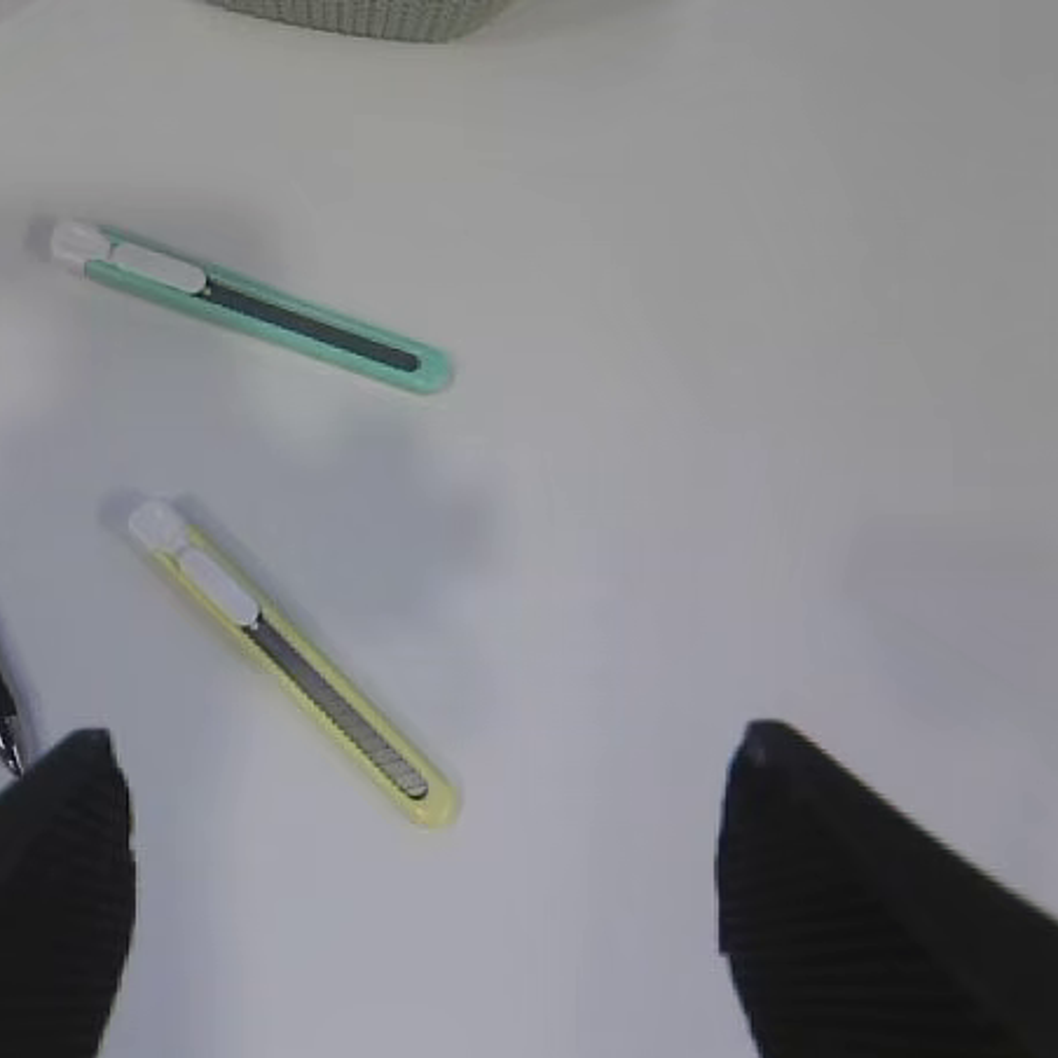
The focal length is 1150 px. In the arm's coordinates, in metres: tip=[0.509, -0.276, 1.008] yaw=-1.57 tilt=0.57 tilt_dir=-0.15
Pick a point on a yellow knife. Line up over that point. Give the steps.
Yellow knife: pixel (286, 661)
Where the gripper would land: (333, 706)
Error right in the picture ≈ -0.014 m
Error up in the picture ≈ 0.013 m
Picture right, in the arm's axes = (cos(yaw), sin(yaw)) = (cos(-1.57), sin(-1.57)) = (0.001, -1.000)
Picture up, in the arm's axes = (-sin(yaw), cos(yaw)) = (1.000, 0.001)
Move = error right × picture right + error up × picture up = -0.014 × (0.001, -1.000) + 0.013 × (1.000, 0.001) = (0.013, 0.014) m
Goal = tip + move = (0.509, -0.276) + (0.013, 0.014) = (0.522, -0.262) m
Length of the move = √(0.013² + 0.014²) = 0.019 m
Lined up before the move (within 0.02 m)? 0.019 < 0.02, so yes
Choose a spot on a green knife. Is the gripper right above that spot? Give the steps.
Green knife: pixel (253, 312)
Where the gripper would land: (333, 706)
Error right in the picture ≈ -0.025 m
Error up in the picture ≈ 0.121 m
Picture right, in the arm's axes = (cos(yaw), sin(yaw)) = (cos(-1.57), sin(-1.57)) = (0.001, -1.000)
Picture up, in the arm's axes = (-sin(yaw), cos(yaw)) = (1.000, 0.001)
Move = error right × picture right + error up × picture up = -0.025 × (0.001, -1.000) + 0.121 × (1.000, 0.001) = (0.121, 0.025) m
Goal = tip + move = (0.509, -0.276) + (0.121, 0.025) = (0.630, -0.251) m
Length of the move = √(0.121² + 0.025²) = 0.124 m
Lined up (within 0.02 m)? 0.124 ≥ 0.02, so no
